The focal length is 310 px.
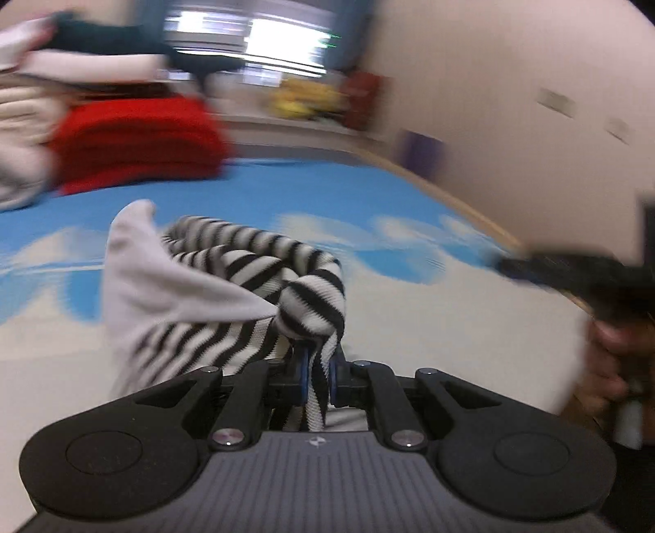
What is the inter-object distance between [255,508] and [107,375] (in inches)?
14.03

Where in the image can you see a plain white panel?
(164, 283)

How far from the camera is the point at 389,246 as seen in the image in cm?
73.3

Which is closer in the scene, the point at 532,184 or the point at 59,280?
the point at 59,280

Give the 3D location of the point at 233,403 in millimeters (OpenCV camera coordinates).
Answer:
(-23, 34, 73)

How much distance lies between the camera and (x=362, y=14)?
1.536 meters

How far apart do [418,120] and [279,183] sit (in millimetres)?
1121

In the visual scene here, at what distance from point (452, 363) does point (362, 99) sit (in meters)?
1.522

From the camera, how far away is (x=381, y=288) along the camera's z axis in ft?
1.877

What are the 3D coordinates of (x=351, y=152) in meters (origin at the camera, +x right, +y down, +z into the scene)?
(0.169, -0.670, 1.591)

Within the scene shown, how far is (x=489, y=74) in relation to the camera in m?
1.124

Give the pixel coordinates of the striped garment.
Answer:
[254, 283]

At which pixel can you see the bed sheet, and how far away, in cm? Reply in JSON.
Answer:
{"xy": [409, 320], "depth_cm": 51.0}

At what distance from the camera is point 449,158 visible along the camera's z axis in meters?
1.469

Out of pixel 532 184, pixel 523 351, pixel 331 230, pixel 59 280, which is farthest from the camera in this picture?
pixel 532 184

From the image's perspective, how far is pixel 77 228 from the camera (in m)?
0.515

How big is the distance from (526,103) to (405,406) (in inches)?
61.69

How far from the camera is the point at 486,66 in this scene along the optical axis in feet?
3.677

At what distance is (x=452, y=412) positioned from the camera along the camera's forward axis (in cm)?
6.7

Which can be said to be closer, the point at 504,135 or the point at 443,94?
the point at 504,135
